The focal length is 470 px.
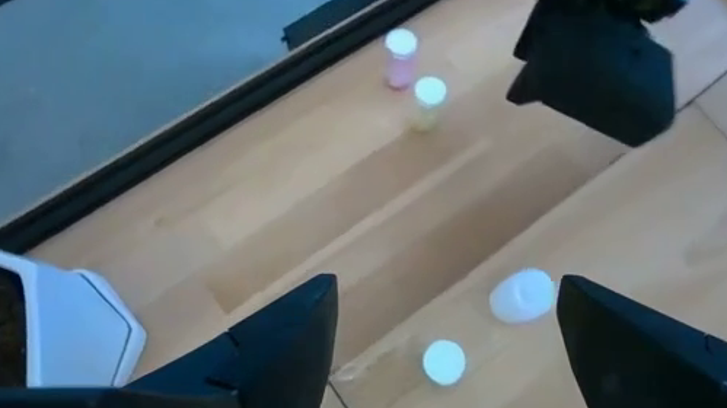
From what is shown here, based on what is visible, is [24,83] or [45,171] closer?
[45,171]

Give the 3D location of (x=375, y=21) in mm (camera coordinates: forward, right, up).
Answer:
(476, 12, 182)

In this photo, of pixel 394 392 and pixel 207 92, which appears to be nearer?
pixel 394 392

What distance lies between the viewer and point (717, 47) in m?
0.48

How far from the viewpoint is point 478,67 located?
1.563ft

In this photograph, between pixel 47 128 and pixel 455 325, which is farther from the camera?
pixel 47 128

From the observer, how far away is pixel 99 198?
42.8cm

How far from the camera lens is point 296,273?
1.365 feet

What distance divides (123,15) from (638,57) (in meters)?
1.62

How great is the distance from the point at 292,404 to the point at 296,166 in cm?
37.7

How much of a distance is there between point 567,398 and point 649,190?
0.626 ft

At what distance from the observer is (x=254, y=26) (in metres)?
1.48

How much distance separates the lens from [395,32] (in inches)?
16.52

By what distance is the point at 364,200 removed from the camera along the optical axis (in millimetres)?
436

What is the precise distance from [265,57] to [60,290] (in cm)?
124.8

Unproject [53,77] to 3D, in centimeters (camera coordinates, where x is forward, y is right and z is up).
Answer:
(142.5, -88.0, 35.7)

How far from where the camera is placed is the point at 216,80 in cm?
142.2

